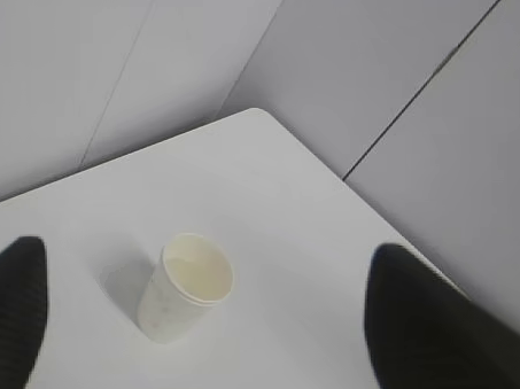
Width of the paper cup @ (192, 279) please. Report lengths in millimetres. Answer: Roughly 61 mm.
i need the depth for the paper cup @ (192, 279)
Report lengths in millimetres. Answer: Roughly 553 mm.
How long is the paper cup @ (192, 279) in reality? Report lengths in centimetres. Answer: Roughly 10.6 cm.
